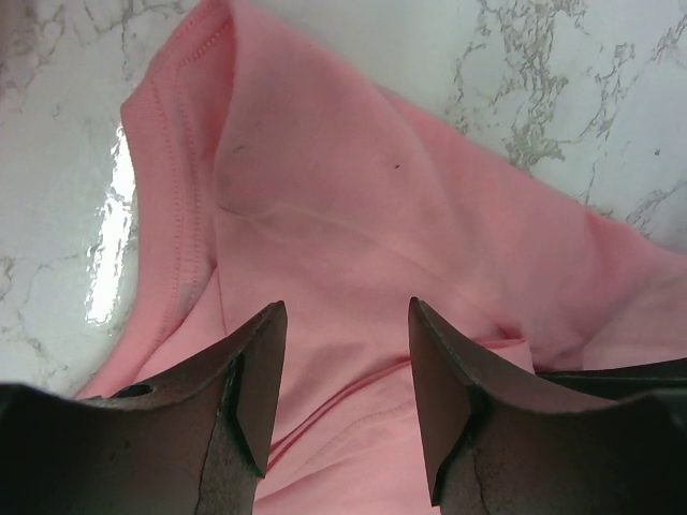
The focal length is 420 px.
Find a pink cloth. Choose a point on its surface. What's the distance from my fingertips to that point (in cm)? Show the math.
Where the fingertips would meet: at (344, 311), depth ≈ 14.9 cm
Pink cloth: at (296, 185), depth ≈ 16.0 cm
Forward = object depth - fingertip depth = 16.0 - 14.9 = 1.1 cm
Right of the fingertips ≈ -1.8 cm
Down from the fingertips ≈ -4.7 cm
Straight-line distance = √(forward² + right² + down²) = √(1.1² + (-1.8)² + (-4.7)²) = 5.2 cm
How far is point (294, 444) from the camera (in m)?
0.194
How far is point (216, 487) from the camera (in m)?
0.074
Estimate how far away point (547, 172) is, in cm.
20.2
